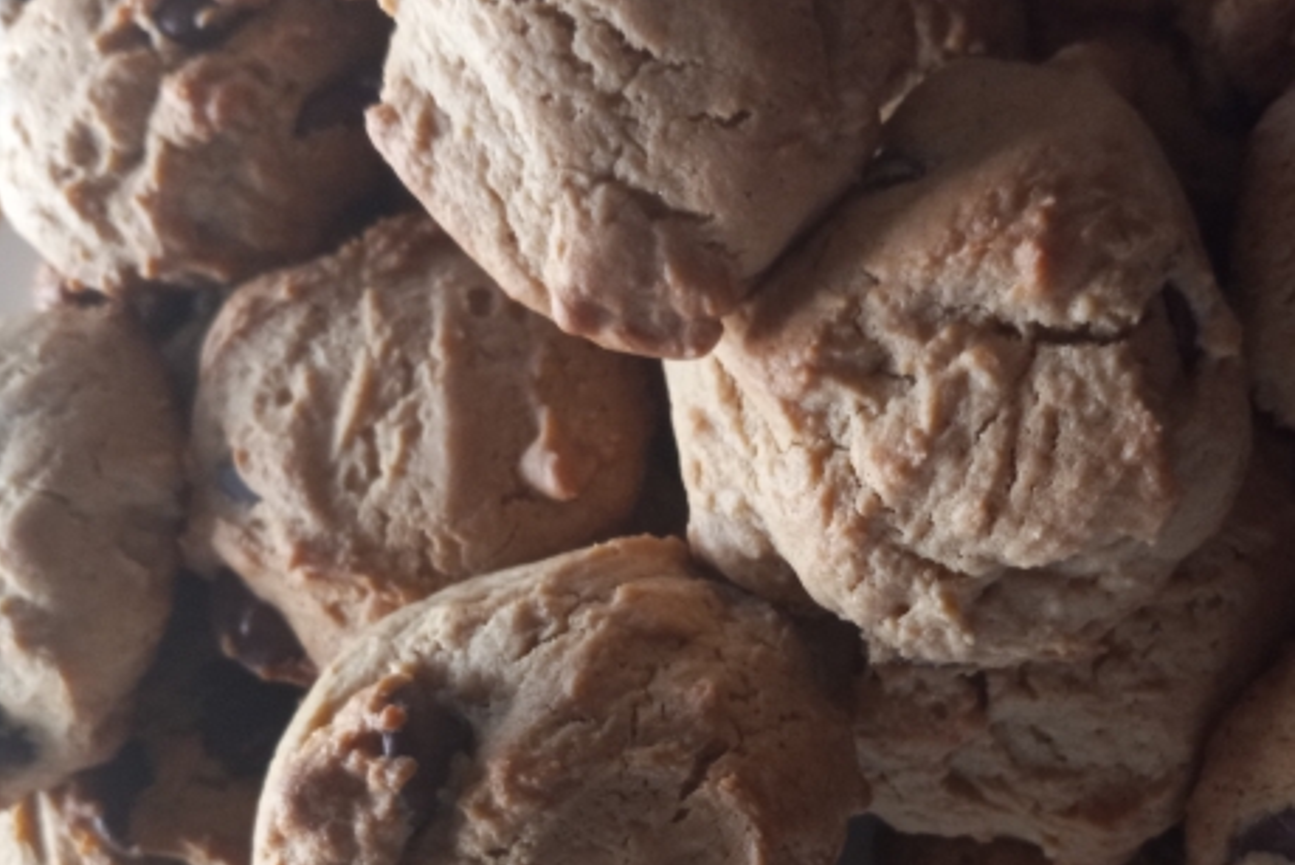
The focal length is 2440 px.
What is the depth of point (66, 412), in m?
0.28
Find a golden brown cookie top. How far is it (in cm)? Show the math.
Location: (978, 381)
Edge pixels: (837, 612), (1135, 116)
Span in pixels = sqrt((1135 - 837)^2 + (612 - 116)^2) = 579 px
Real span: about 5.2 cm
Distance from the camera = focal length * real span / span in pixels = 2440 * 5.2 / 579 = 21.9 cm
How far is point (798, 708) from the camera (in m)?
0.23
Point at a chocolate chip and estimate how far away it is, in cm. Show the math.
Location: (423, 745)
Edge pixels: (420, 683), (423, 821)
Span in pixels = sqrt((423 - 420)^2 + (821 - 683)^2) = 138 px
Real span: about 1.3 cm
Distance from the camera = focal length * real span / span in pixels = 2440 * 1.3 / 138 = 23.0 cm
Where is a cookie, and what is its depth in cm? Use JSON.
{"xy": [556, 826], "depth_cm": 23.3}
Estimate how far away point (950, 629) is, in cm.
22.4
